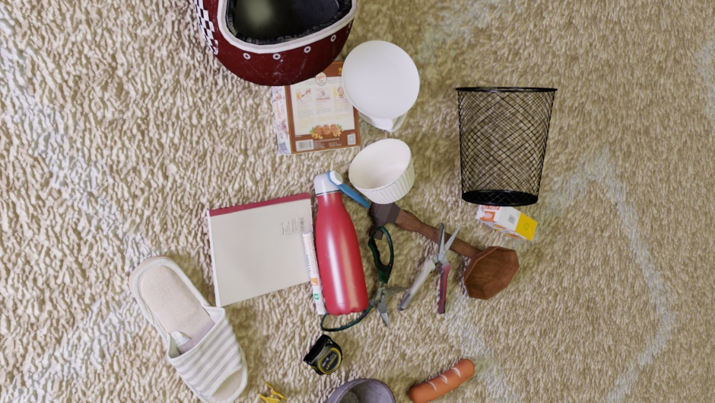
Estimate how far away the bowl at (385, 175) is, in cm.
121.0
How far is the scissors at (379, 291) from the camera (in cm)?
124.9
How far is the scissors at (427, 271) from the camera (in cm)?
133.6
